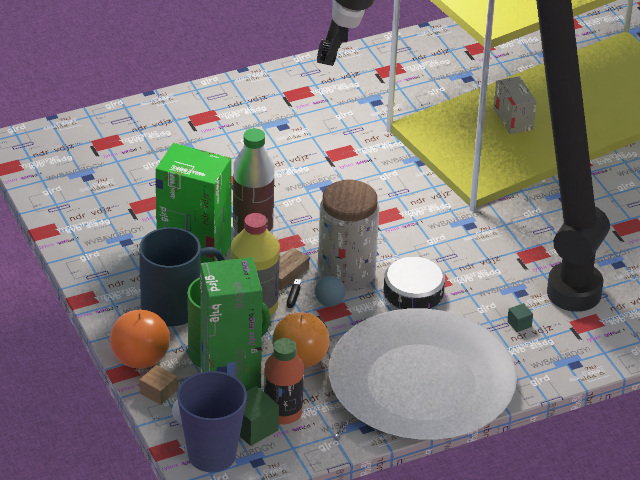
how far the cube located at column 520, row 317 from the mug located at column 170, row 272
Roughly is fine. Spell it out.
forty-nine centimetres

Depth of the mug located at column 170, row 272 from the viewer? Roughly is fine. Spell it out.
three hundred thirty-three centimetres

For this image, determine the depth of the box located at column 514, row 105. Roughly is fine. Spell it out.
three hundred sixty-eight centimetres

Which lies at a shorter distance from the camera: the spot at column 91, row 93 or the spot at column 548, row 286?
the spot at column 548, row 286

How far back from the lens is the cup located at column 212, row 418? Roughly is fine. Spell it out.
three hundred eleven centimetres

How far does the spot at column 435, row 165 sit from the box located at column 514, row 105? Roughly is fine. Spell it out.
fifteen centimetres

